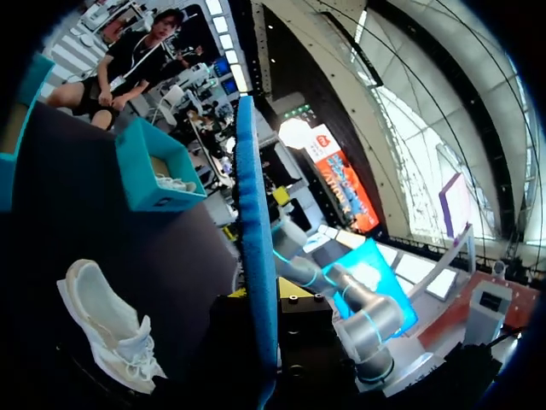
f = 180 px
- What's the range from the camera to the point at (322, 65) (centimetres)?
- 423.0 centimetres
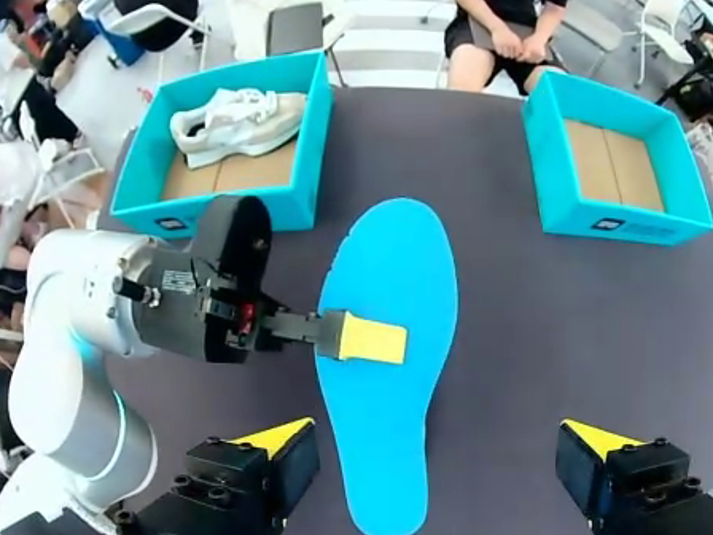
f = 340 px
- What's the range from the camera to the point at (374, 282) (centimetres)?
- 21.1 centimetres
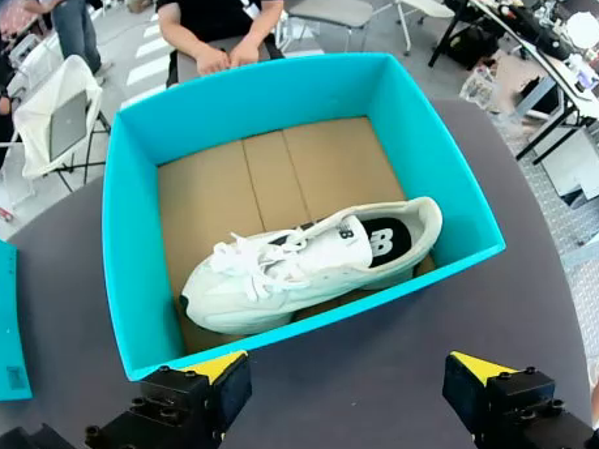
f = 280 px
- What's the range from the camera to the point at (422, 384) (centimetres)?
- 28.9 centimetres
